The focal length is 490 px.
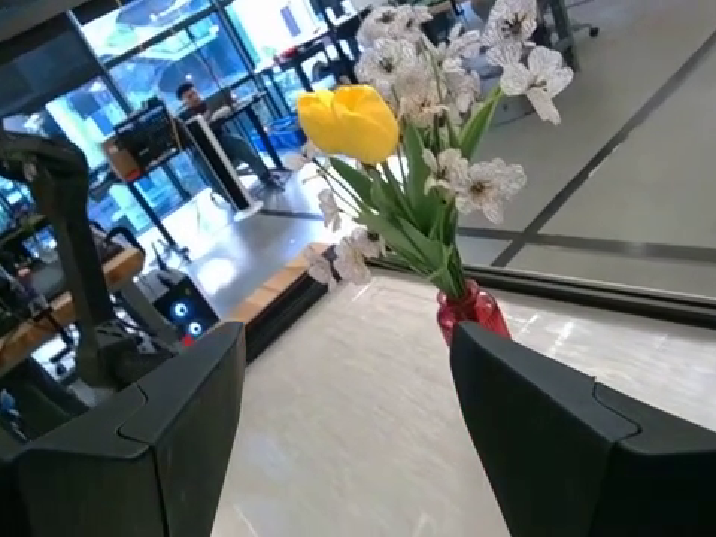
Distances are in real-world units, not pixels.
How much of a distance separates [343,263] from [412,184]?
0.235ft

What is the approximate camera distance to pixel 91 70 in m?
4.45

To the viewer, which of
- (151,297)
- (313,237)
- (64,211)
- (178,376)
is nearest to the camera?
(178,376)

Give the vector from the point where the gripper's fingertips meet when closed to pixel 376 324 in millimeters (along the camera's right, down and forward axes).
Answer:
(23, 58, 550)

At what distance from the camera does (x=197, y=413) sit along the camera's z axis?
69 mm

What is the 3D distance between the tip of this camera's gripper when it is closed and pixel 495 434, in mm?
34

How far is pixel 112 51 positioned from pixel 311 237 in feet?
9.82

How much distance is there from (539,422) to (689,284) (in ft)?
6.11

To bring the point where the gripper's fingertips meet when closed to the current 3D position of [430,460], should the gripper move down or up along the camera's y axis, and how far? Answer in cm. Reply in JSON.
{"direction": "down", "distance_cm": 15.8}

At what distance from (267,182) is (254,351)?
4.31m

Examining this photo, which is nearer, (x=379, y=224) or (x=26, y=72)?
(x=379, y=224)

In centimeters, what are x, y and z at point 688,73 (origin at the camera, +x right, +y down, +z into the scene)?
(181.3, -107.4, 280.4)

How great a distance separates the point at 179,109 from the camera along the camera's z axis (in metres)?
4.29

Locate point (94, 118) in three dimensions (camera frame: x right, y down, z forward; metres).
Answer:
(-2.534, -1.446, 4.409)

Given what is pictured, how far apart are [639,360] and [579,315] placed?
82 millimetres

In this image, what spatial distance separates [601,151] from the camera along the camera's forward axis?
101.10 inches

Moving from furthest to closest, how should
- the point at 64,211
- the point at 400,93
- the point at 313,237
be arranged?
the point at 313,237, the point at 64,211, the point at 400,93

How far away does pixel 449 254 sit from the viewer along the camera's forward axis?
35.8 cm

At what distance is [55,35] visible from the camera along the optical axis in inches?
167.29

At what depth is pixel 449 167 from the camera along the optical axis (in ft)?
0.93

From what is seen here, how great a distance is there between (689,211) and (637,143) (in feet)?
2.22

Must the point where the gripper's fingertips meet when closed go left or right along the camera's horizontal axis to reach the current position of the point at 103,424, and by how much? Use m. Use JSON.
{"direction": "left", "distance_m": 0.033}

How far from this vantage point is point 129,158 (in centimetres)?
389.0

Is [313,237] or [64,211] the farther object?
[313,237]

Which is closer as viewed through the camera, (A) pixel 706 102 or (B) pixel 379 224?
(B) pixel 379 224

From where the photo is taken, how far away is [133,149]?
389.6 cm

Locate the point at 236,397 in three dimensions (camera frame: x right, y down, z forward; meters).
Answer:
(-0.024, 0.025, 0.093)
